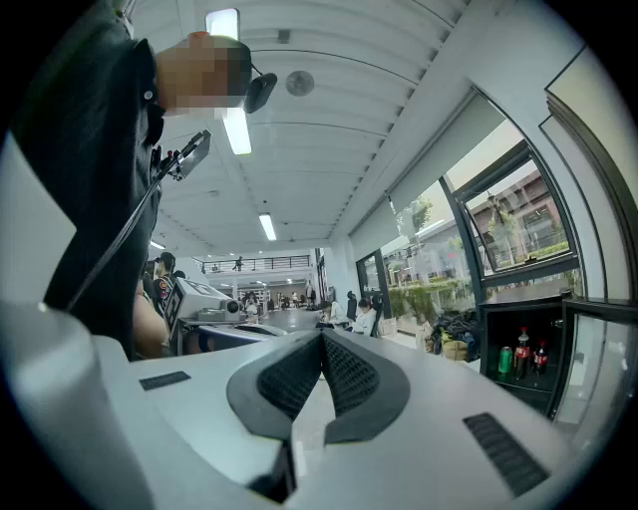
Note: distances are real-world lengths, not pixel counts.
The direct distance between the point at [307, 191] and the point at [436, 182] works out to 1.79 m.
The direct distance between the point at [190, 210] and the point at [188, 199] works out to 0.34 m.
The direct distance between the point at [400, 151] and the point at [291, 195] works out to 1.68 m.
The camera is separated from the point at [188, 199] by 1.88 m.
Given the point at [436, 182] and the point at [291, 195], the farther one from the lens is the point at [291, 195].
